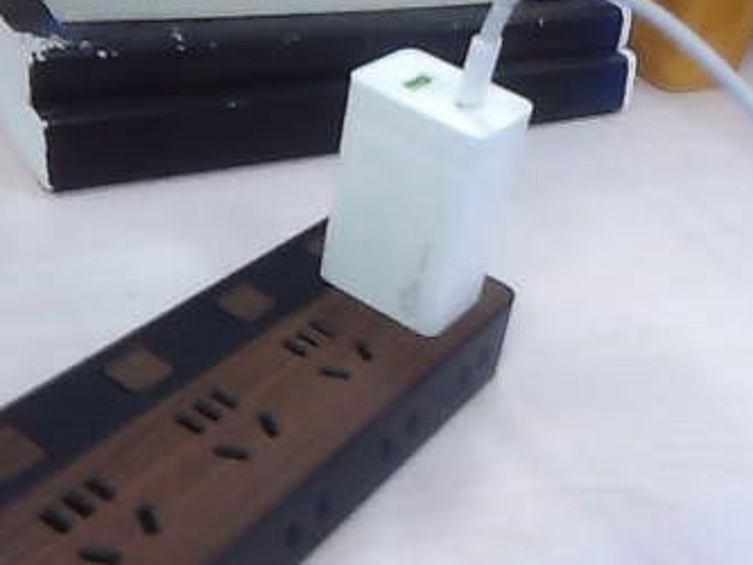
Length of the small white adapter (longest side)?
about 0.071 meters
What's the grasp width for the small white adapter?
about 0.045 meters
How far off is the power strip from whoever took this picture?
about 0.219 meters
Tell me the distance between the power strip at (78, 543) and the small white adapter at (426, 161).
about 0.128 meters
